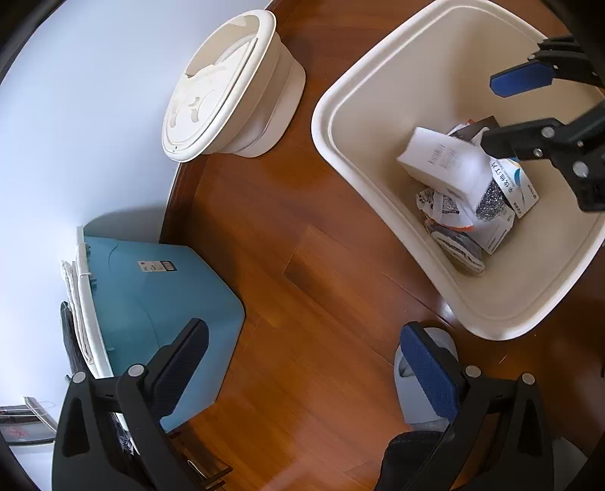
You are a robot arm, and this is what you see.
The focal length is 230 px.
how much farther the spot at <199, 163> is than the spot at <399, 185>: 36.4 cm
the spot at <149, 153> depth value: 49.1 cm
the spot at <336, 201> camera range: 42.6 cm
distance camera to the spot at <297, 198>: 47.1 cm
